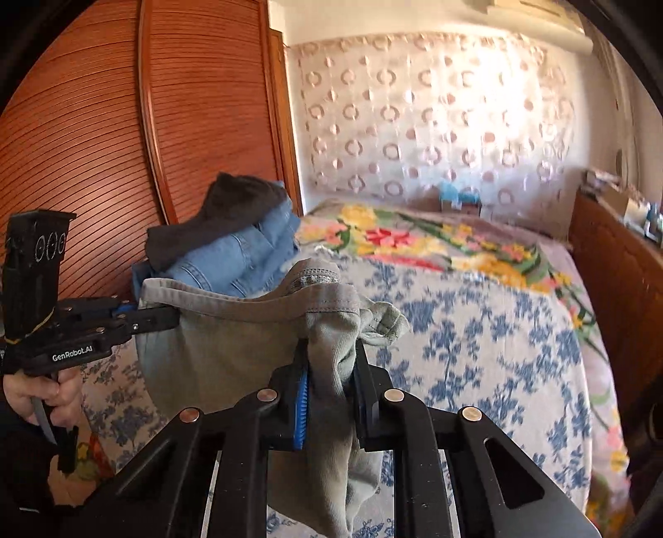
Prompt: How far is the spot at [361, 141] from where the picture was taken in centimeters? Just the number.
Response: 185.5

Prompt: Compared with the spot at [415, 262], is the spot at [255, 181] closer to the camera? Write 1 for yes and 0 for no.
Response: 1

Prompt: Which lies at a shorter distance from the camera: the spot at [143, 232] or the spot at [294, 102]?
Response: spot at [143, 232]

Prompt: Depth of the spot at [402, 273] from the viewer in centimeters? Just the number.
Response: 39.1

